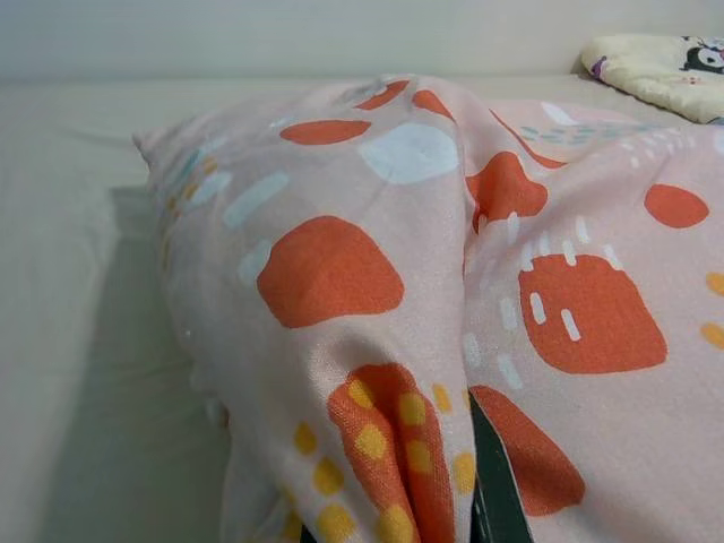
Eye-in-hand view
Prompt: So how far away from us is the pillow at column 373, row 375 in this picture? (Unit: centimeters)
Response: 6.8 cm

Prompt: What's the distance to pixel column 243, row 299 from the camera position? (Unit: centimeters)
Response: 8.5 cm

